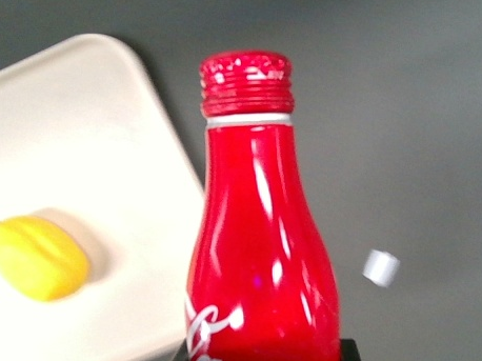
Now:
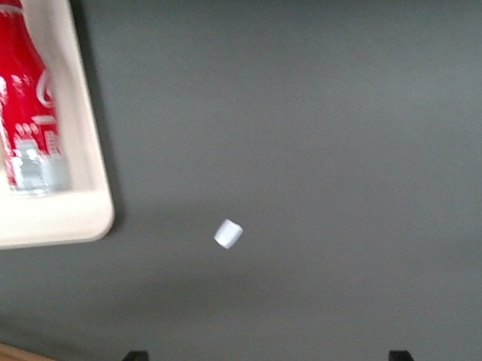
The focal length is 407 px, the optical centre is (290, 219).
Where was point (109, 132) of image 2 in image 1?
hidden
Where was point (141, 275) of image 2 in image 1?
hidden
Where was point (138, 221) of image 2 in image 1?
hidden
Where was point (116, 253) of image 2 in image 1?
hidden
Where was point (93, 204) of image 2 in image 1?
hidden
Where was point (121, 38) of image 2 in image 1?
hidden
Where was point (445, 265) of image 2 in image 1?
out of view
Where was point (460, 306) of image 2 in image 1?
out of view
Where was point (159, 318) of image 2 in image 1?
out of view
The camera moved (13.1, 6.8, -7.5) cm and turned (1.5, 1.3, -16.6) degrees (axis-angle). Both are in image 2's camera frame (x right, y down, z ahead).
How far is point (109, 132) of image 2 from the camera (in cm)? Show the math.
In image 1: hidden, so can't triangulate
Estimated depth ~ 42.3 cm
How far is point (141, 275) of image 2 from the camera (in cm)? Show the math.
In image 1: hidden, so can't triangulate
Estimated depth ~ 46.4 cm
